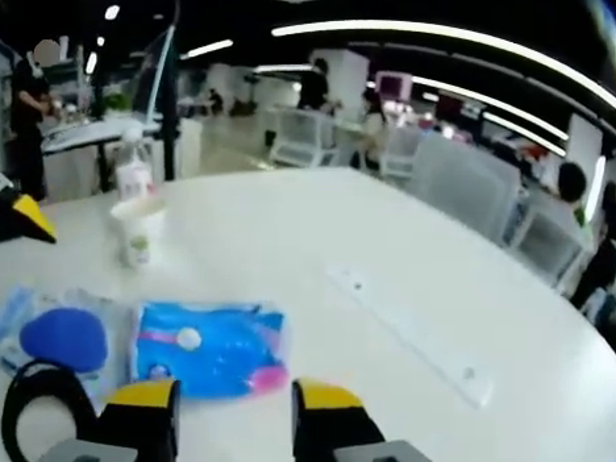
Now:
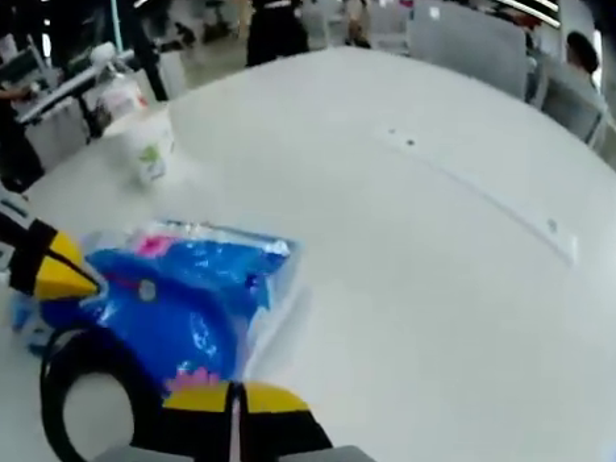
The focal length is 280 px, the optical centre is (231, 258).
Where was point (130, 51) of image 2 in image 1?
[158, 122]
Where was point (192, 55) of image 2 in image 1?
[214, 124]
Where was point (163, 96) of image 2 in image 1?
[171, 175]
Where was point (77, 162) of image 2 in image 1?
[78, 208]
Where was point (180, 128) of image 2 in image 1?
[174, 214]
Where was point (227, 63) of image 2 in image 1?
[241, 145]
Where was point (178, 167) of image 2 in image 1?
[160, 254]
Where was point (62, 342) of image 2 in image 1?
[34, 370]
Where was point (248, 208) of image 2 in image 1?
hidden
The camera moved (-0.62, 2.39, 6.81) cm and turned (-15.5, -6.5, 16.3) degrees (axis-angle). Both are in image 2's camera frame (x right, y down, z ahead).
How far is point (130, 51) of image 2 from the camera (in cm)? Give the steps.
Match in image 1: (158, 122)
Lens distortion: too large to triangulate
Estimated depth: about 42.6 cm
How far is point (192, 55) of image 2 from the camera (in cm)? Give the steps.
Match in image 1: (214, 124)
Lens distortion: too large to triangulate
Estimated depth: about 389.9 cm
